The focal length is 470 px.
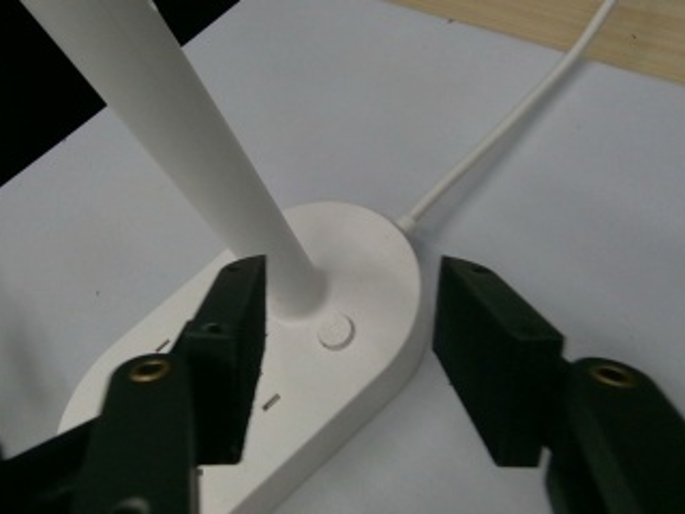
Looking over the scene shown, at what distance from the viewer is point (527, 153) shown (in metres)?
0.244

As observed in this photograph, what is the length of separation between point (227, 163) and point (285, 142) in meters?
0.183

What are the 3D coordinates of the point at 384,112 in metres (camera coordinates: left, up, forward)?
(-0.025, 0.089, 0.290)

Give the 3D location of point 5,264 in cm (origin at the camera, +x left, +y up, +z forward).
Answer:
(24.3, -0.5, 31.4)

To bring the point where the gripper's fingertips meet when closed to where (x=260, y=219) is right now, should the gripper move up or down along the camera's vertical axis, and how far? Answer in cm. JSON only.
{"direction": "up", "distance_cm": 1.8}

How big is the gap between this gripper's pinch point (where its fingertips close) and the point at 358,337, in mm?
73

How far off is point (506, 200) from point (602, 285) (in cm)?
5.9

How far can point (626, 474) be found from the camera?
0.052 meters

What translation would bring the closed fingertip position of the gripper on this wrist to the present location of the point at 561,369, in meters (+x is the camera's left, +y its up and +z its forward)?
(-0.033, -0.011, -0.040)

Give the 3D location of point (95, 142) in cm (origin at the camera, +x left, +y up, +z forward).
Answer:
(20.4, 9.4, 36.6)

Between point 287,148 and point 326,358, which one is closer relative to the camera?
point 326,358

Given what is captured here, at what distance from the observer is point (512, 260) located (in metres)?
0.215

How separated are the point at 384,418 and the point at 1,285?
28.0cm

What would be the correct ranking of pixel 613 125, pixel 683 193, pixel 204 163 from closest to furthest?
pixel 204 163
pixel 683 193
pixel 613 125

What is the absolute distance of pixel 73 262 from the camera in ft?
0.969

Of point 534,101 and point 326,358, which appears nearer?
point 326,358

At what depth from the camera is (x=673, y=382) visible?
0.173m

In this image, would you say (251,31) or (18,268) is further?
(251,31)

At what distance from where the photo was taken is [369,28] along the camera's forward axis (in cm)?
34.1

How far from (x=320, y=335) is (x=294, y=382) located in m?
0.021

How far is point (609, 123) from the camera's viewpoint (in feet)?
0.787

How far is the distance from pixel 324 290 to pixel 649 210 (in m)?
0.144

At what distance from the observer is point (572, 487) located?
0.067 m

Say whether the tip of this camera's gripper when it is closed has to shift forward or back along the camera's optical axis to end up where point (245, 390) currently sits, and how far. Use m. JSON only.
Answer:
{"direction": "back", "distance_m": 0.034}

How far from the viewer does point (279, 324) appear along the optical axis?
0.634ft

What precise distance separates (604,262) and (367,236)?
10.0 cm

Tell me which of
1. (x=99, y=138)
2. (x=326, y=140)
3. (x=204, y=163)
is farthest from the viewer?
(x=99, y=138)
